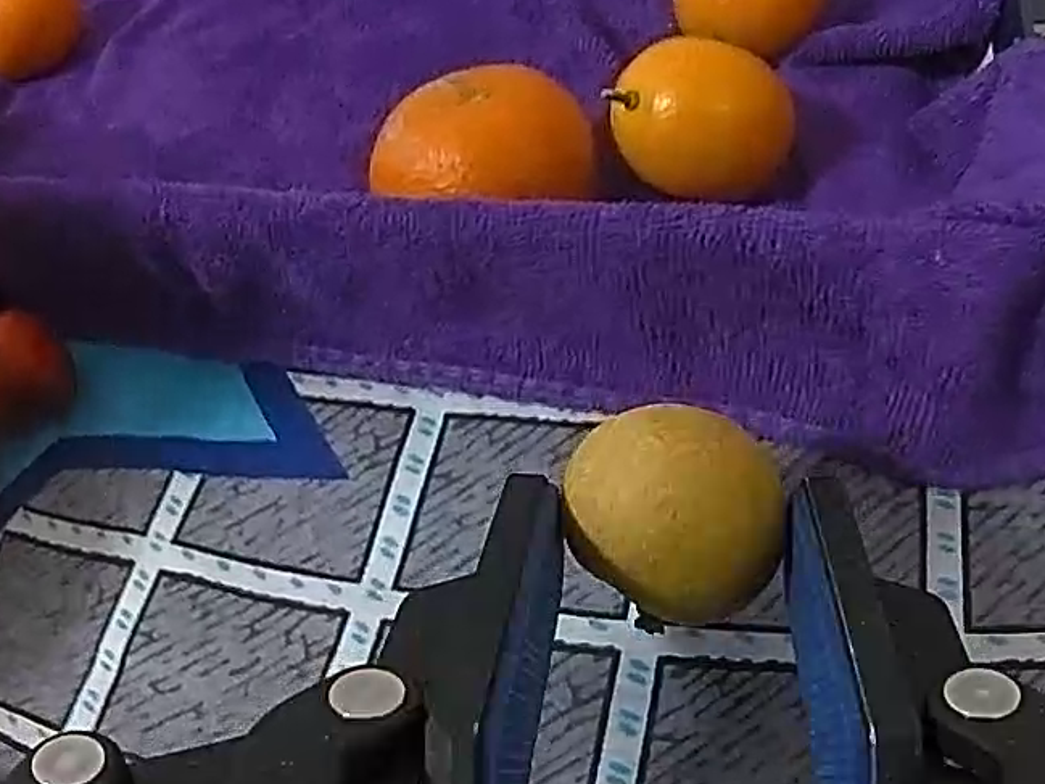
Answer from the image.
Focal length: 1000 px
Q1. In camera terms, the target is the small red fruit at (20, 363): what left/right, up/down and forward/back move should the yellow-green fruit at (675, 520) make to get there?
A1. 12.7cm to the left / 0.8cm up / 5.5cm forward

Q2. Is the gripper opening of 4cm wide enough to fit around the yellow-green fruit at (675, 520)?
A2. yes

